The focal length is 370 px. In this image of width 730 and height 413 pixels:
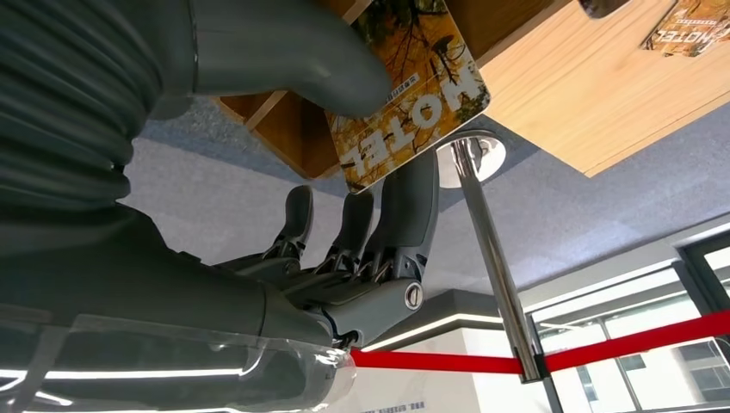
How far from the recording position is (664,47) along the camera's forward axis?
295 millimetres

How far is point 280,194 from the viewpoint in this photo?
1.581m

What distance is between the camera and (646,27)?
0.279 metres

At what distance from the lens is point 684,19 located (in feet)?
0.907
